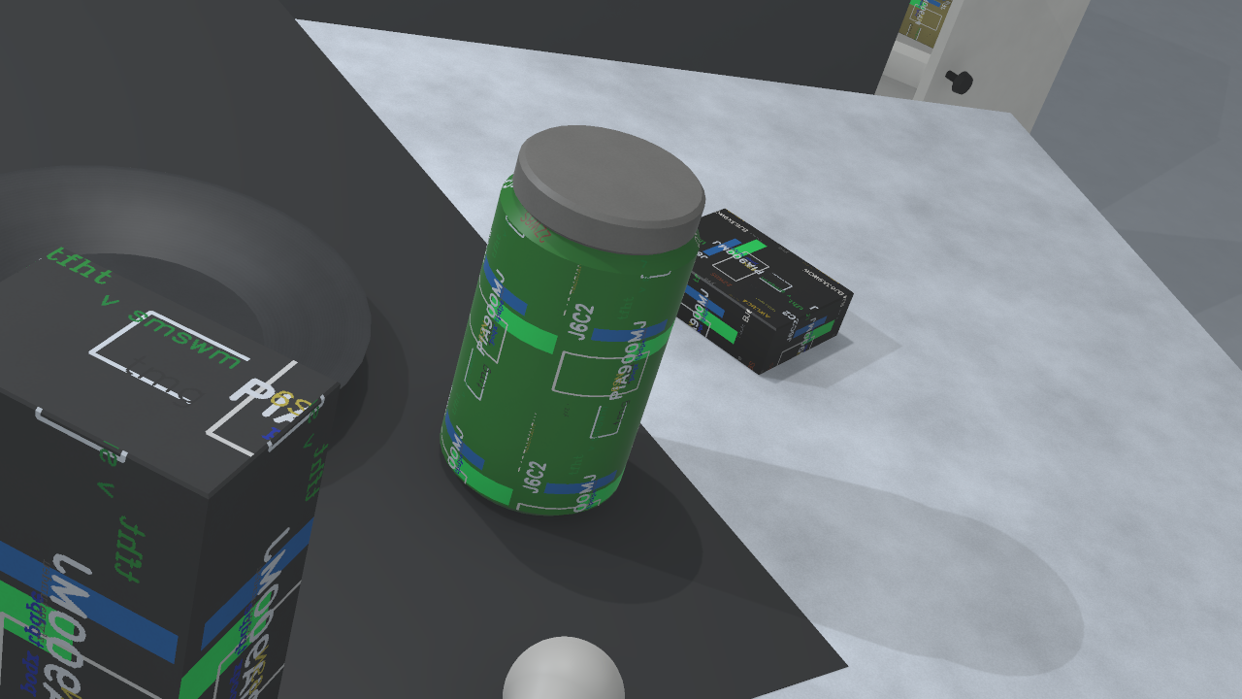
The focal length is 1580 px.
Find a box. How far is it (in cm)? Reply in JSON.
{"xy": [758, 295], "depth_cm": 78.0}
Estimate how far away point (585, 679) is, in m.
0.523
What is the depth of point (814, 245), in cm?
90.0
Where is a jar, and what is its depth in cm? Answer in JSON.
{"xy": [571, 318], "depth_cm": 58.4}
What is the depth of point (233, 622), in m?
0.444
